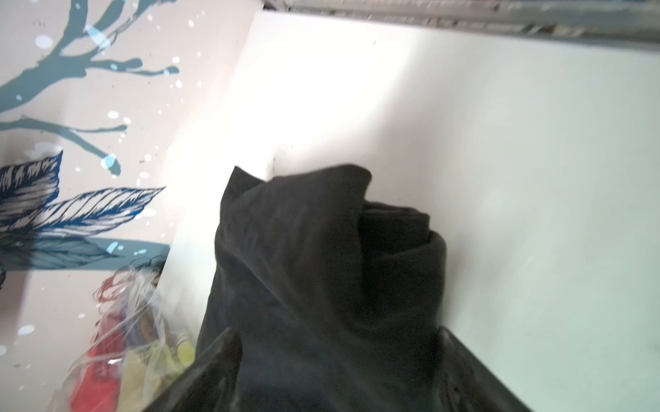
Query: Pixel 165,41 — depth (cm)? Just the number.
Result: 43.2
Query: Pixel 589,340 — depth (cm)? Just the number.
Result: 12.0
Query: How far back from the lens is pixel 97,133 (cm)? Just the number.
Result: 44.3
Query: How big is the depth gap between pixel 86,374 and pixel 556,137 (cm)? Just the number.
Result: 33.5
